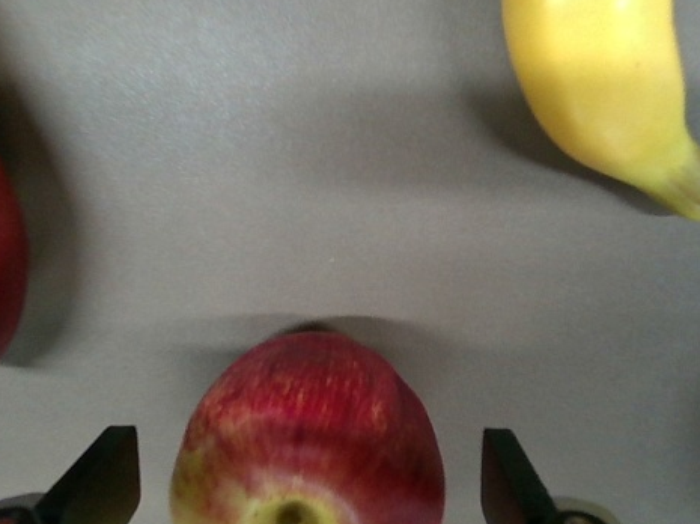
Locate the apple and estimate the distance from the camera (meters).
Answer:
[307, 467], 0.134 meters

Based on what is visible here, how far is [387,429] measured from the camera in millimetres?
141

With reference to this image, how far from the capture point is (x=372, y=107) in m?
0.173

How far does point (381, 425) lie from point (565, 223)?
0.086 m

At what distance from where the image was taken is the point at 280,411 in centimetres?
13.9

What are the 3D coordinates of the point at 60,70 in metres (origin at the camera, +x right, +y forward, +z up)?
(-0.089, 0.175, 0.059)

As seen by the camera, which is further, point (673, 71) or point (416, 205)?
point (416, 205)

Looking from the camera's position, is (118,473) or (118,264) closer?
(118,473)

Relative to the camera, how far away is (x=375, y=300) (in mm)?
189

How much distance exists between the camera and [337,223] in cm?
18.3

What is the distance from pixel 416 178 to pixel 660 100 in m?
0.068

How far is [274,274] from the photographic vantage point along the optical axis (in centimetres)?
18.9

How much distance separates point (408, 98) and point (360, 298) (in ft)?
0.211

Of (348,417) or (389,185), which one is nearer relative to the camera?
(348,417)

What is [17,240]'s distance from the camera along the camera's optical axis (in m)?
0.165

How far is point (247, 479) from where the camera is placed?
13.6 centimetres

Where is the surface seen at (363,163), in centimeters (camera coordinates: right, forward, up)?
(0.4, 17.7, 3.0)

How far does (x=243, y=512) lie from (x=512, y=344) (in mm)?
99
